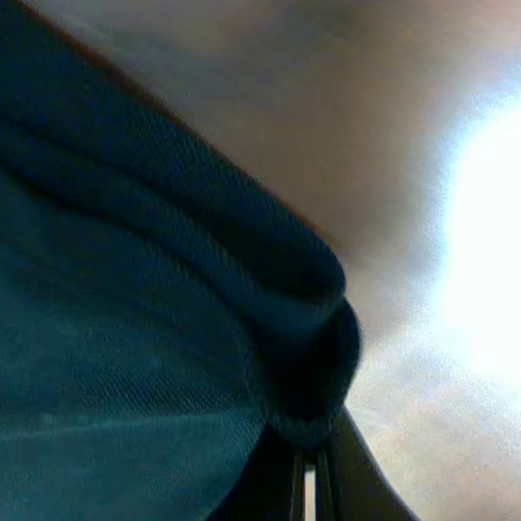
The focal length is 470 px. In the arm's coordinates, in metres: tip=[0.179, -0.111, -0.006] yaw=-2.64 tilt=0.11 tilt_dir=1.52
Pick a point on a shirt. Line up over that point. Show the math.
Shirt: pixel (306, 348)
Going straight down, the gripper lands at: (308, 397)
Offset right in the picture ≈ -0.001 m
Offset up in the picture ≈ 0.015 m
Picture right, in the arm's axes = (cos(yaw), sin(yaw)) = (cos(-2.64), sin(-2.64)) = (-0.877, -0.481)
Picture up, in the arm's axes = (-sin(yaw), cos(yaw)) = (0.481, -0.877)
Move = offset right * picture right + offset up * picture up = -0.001 * (-0.877, -0.481) + 0.015 * (0.481, -0.877) = (0.008, -0.013) m
Goal = tip + move = (0.179, -0.111) + (0.008, -0.013) = (0.187, -0.124) m
Length of the move = sqrt(0.008^2 + (-0.013)^2) = 0.015 m
Lined up before moving (within 0.02 m)? 0.015 < 0.02, so yes
